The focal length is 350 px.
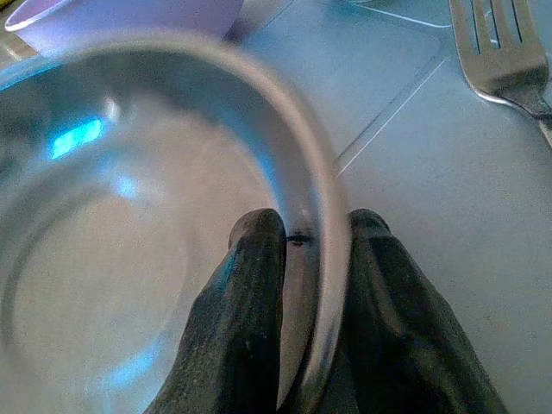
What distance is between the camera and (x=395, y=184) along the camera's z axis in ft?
0.375

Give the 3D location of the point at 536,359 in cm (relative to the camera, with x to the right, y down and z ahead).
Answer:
(5.9, 3.5, 7.9)

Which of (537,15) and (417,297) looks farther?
(537,15)

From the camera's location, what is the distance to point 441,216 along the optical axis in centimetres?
10.4

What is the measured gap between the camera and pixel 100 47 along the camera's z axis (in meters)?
0.130

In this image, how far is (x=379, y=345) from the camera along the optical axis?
61 millimetres

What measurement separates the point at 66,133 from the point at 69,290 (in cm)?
6.5

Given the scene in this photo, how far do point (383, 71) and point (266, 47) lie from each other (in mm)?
80

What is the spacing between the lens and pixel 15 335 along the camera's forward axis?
4.63 inches

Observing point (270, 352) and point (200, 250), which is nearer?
point (270, 352)

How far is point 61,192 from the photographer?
142 mm

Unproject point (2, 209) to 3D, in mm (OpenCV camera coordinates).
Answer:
(-108, 3, 137)

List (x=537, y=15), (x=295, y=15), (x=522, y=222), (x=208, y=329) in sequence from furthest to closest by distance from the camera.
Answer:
1. (x=295, y=15)
2. (x=537, y=15)
3. (x=522, y=222)
4. (x=208, y=329)

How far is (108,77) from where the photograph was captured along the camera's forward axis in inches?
5.30

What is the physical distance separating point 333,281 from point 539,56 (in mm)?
102

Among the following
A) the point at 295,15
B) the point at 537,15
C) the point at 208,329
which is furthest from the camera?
the point at 295,15

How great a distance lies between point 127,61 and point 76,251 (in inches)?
2.88

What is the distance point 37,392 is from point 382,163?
130 millimetres

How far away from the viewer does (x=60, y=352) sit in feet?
0.360

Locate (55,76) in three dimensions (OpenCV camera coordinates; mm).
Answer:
(-85, -49, 134)

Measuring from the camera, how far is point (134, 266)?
0.119 meters

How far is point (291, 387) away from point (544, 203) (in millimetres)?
83

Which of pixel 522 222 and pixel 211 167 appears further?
pixel 211 167
